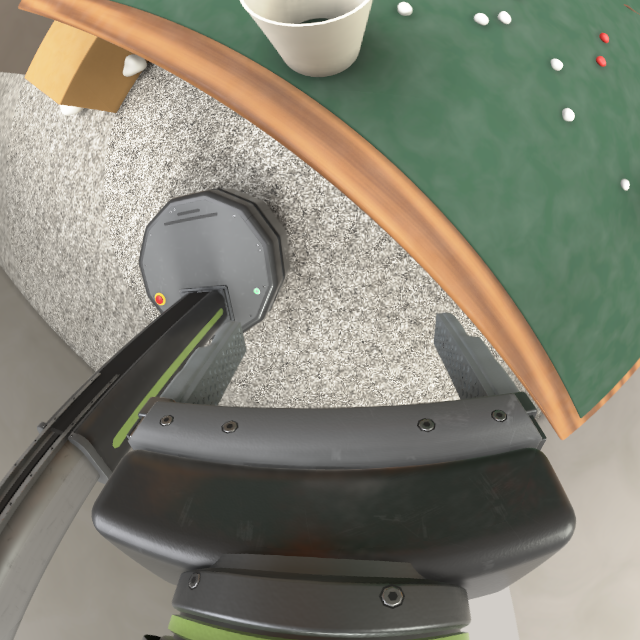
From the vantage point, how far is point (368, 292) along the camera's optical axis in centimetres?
114.0

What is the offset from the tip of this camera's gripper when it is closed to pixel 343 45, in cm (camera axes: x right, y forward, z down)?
(1.0, 1.0, -24.5)

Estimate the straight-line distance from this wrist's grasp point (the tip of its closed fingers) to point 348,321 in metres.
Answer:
1.043

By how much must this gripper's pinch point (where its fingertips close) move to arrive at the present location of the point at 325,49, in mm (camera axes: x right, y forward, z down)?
(-5, 10, -237)

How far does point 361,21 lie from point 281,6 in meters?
0.109

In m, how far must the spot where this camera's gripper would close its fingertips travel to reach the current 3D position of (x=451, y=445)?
0.109

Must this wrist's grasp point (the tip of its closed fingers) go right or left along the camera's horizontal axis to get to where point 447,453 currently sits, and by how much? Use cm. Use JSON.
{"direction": "right", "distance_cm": 1.9}

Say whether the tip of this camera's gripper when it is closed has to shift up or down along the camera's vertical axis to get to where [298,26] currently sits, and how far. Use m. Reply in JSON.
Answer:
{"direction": "up", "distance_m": 0.212}

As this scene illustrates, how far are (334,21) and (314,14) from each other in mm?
154

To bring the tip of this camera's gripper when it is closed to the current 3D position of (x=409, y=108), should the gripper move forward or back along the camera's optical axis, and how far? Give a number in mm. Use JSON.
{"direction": "forward", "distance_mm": 90}

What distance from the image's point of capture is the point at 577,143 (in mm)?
231

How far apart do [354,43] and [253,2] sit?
99 millimetres

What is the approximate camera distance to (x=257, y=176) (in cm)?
97.2

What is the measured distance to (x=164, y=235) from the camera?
82.9 cm

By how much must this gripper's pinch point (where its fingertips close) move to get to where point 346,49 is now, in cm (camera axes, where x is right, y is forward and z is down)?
(1.4, 2.1, -25.3)

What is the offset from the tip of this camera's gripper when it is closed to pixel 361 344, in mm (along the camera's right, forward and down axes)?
(168, 1081, 98)

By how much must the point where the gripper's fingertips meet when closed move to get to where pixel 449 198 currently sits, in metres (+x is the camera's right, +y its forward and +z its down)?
(0.139, 0.131, -0.147)

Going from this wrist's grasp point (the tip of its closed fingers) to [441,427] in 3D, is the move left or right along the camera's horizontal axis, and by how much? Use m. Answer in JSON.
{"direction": "right", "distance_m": 0.020}

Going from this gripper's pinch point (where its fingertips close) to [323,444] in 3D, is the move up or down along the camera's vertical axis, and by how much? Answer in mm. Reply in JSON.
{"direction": "down", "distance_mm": 22}

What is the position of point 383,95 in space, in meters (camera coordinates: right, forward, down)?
(0.070, 0.250, -0.246)
